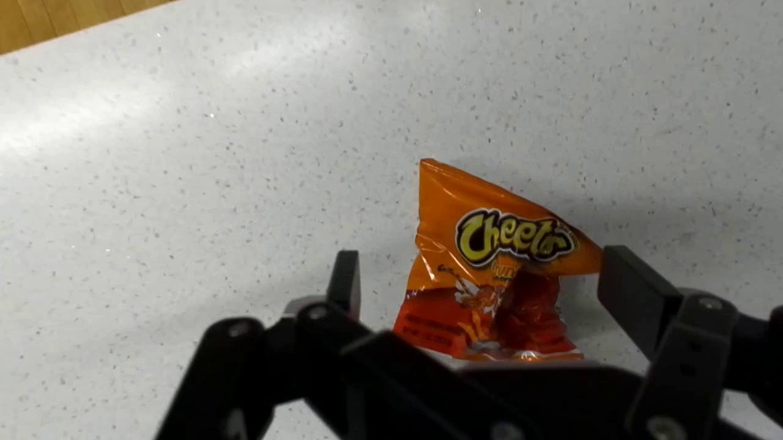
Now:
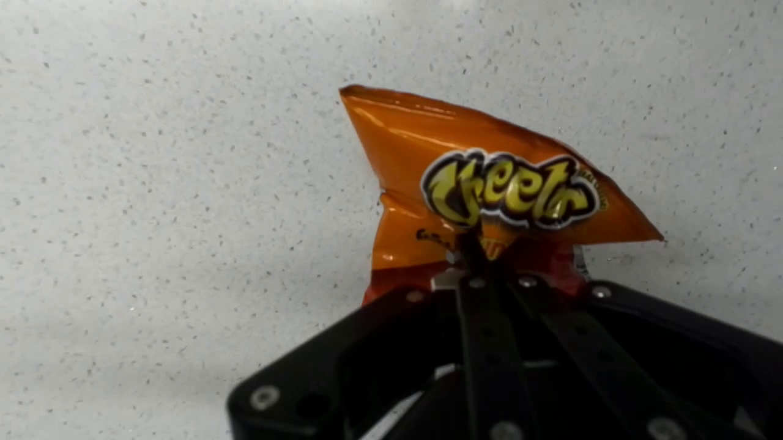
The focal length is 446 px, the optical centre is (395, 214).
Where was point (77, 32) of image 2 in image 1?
[189, 224]
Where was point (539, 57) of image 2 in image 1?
[546, 106]
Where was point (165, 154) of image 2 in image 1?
[281, 290]
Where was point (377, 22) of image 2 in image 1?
[408, 130]
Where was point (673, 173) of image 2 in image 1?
[696, 154]
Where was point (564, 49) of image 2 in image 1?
[564, 92]
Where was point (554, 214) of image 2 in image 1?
moved
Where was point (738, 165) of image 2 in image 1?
[750, 126]
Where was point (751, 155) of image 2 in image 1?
[759, 114]
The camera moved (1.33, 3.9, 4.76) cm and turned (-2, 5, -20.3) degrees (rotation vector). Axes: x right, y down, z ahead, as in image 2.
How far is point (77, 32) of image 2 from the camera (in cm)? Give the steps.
In image 1: (189, 224)
Lens distortion: small
Corrected for the turn = (189, 224) rotated by (2, -5, 20.3) degrees = (153, 126)
Parallax in y = 126 - 32 = 94 px
Pixels from centre = 126 - 214 = -88 px
Depth = (focal length * move down - pixels from centre * move ahead) / parallax = (446 * 3.9 - (-88) * 4.76) / 94 = (1739.4 - (-418.88)) / 94 = 2158.28 / 94 = 23.0 cm
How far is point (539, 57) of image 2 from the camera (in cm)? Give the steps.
In image 1: (546, 106)
Lens distortion: small
Corrected for the turn = (546, 106) rotated by (2, -5, 20.3) degrees = (535, 144)
Parallax in y = 144 - 57 = 87 px
Pixels from centre = 144 - 214 = -70 px
Depth = (focal length * move down - pixels from centre * move ahead) / parallax = (446 * 3.9 - (-70) * 4.76) / 87 = (1739.4 - (-333.2)) / 87 = 2072.6 / 87 = 23.8 cm
